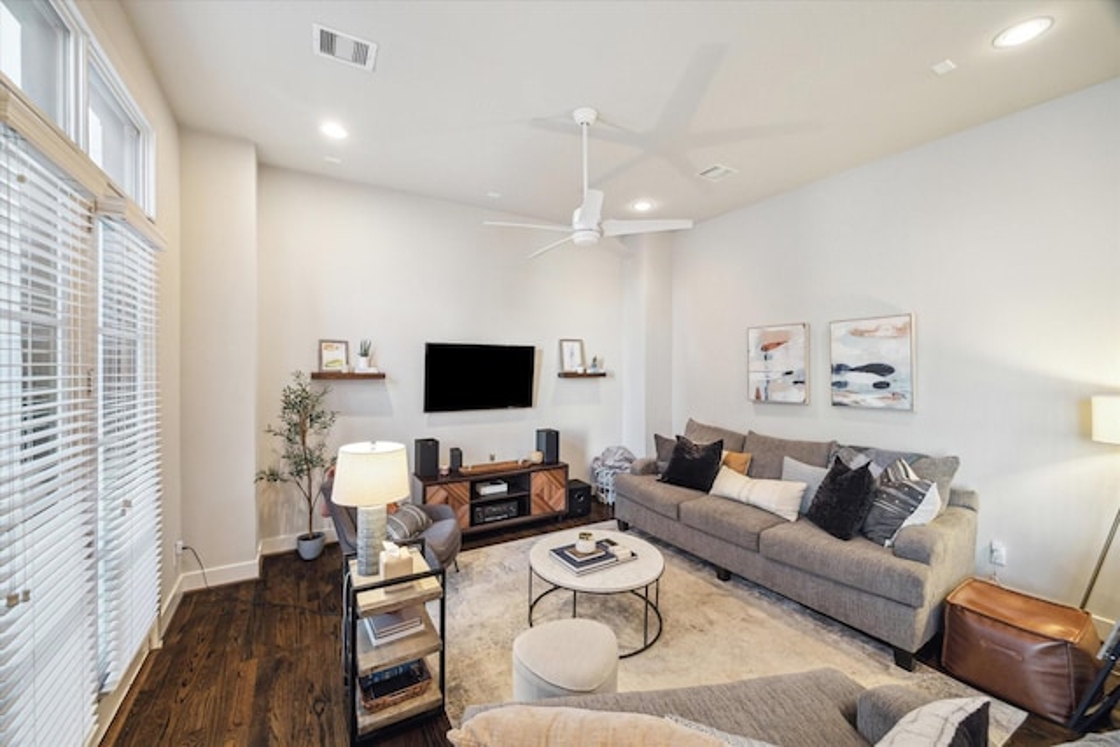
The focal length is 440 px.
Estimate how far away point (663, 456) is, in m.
4.215
